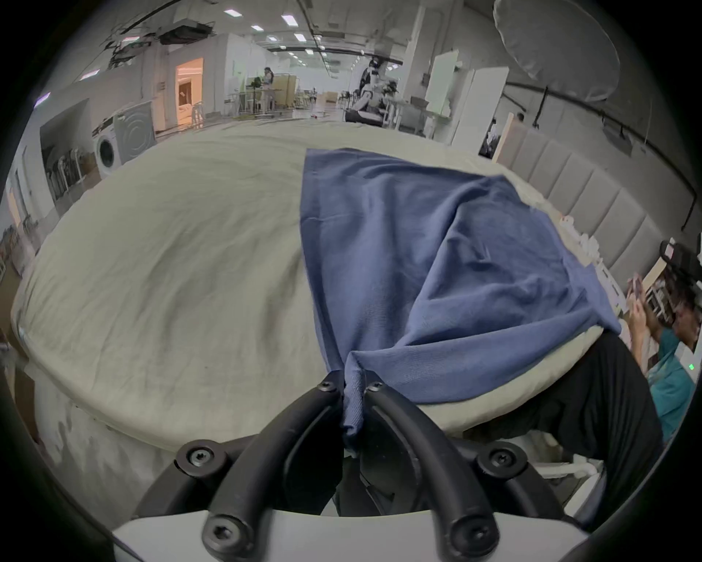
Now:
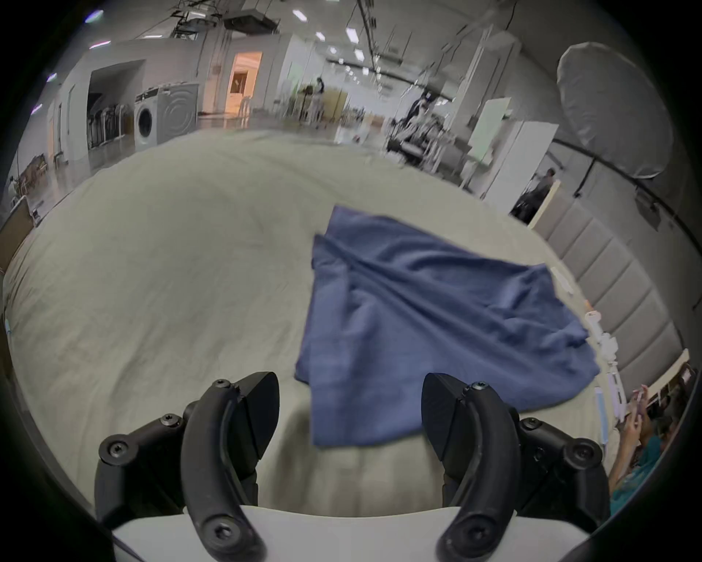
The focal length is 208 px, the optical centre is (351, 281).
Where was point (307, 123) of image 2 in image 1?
[262, 114]
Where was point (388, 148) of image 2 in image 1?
[347, 120]
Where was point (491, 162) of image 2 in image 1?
[451, 114]
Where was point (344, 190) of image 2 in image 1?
[313, 142]
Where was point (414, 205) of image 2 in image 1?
[374, 145]
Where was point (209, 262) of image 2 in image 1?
[225, 188]
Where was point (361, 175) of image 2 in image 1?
[324, 134]
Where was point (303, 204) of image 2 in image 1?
[283, 153]
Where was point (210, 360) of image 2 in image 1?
[239, 227]
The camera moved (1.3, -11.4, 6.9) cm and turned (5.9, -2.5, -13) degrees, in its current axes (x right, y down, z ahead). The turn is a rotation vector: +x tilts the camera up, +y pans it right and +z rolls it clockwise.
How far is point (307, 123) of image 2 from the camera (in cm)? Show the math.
Same point in image 1: (262, 114)
Lens distortion: too large to triangulate
Estimated depth ≈ 405.4 cm
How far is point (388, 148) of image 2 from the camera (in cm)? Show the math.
Same point in image 1: (347, 120)
Lens distortion: too large to triangulate
Estimated depth ≈ 327.4 cm
